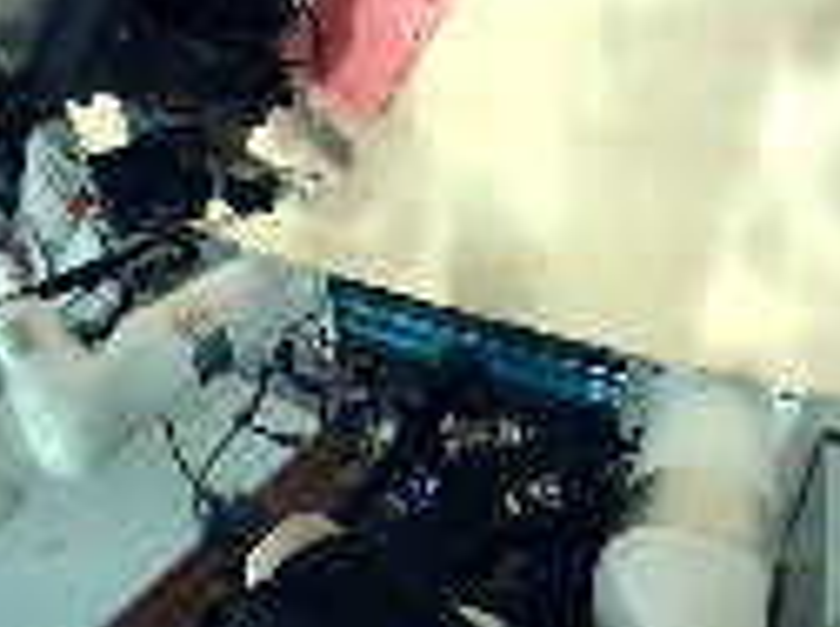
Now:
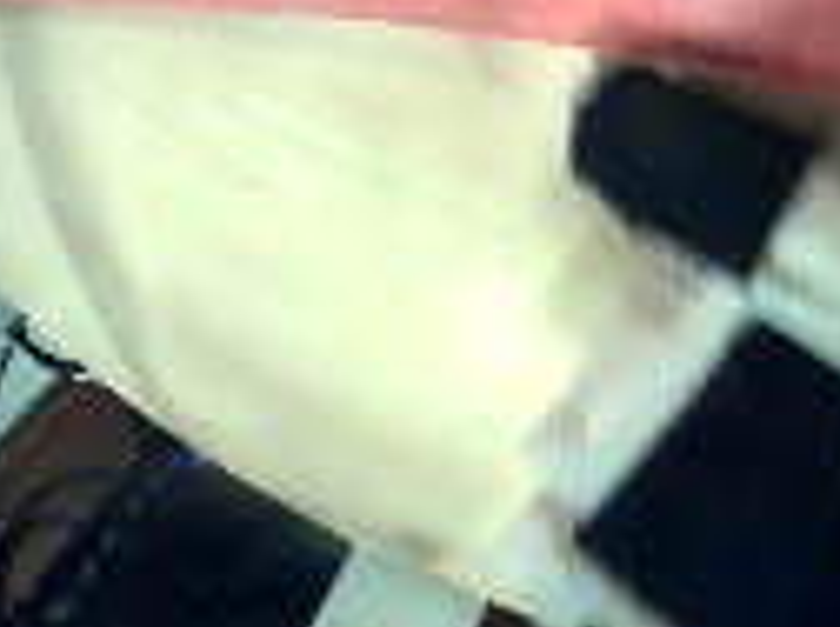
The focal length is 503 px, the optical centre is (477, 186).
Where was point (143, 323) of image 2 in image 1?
[526, 148]
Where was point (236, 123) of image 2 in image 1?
out of view
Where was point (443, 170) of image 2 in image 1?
out of view
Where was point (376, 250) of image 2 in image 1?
out of view
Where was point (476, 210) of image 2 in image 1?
out of view
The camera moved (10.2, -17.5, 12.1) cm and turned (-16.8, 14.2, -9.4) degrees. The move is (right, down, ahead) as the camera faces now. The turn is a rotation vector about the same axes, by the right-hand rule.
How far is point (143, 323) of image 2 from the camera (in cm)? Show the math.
Match in image 1: (526, 148)
Lens distortion: too large to triangulate
Depth ~ 18.0 cm
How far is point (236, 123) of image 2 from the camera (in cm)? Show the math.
Match in image 1: out of view, so can't triangulate
Depth ~ 10.3 cm
